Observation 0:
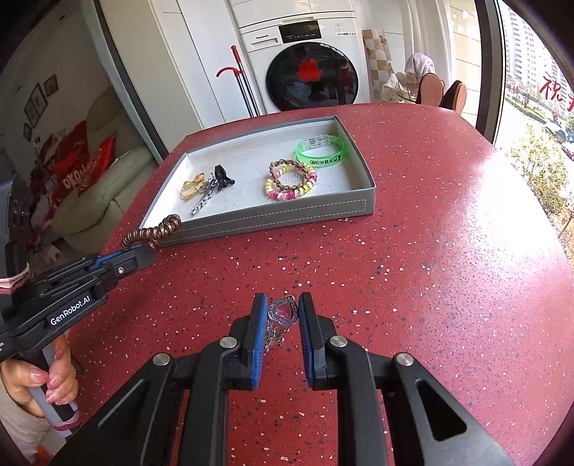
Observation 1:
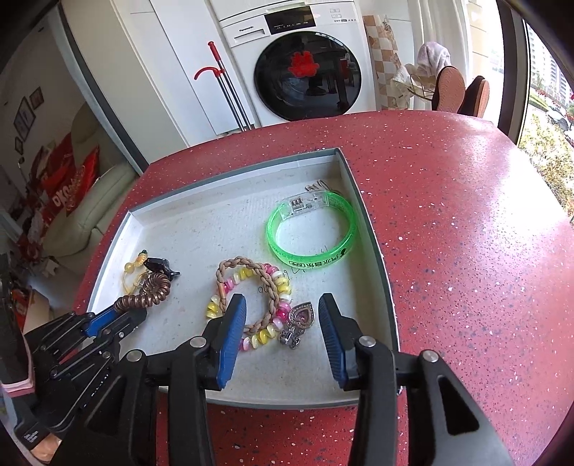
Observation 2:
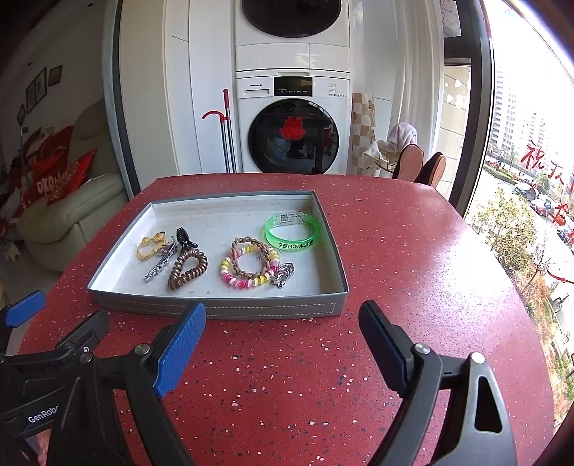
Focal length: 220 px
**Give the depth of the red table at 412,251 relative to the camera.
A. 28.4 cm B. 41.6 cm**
A. 28.4 cm

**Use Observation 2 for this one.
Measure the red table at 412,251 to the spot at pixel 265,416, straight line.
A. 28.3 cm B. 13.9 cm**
A. 28.3 cm

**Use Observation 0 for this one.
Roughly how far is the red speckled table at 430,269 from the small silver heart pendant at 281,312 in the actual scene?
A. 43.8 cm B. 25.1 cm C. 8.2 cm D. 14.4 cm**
D. 14.4 cm

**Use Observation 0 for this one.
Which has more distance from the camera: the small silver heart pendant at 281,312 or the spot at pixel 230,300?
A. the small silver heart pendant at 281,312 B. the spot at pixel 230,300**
B. the spot at pixel 230,300

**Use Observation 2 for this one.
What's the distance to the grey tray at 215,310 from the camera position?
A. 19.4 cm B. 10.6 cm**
A. 19.4 cm

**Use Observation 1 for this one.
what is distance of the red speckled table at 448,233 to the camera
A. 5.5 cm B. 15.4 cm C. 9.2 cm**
B. 15.4 cm

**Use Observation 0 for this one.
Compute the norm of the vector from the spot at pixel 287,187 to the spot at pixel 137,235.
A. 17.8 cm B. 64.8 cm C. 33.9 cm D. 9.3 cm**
A. 17.8 cm

